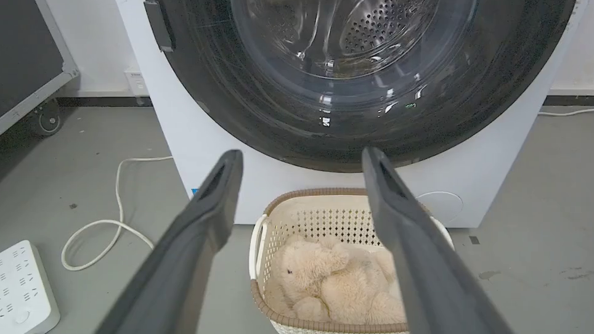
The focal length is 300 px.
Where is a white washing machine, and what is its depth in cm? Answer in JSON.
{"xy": [350, 37], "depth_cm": 44.3}
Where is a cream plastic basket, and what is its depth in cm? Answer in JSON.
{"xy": [312, 213], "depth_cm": 58.6}
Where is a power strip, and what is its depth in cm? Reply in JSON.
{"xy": [24, 312], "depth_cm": 52.6}
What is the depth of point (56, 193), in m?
0.806
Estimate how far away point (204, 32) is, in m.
0.390
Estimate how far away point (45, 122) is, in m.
1.005
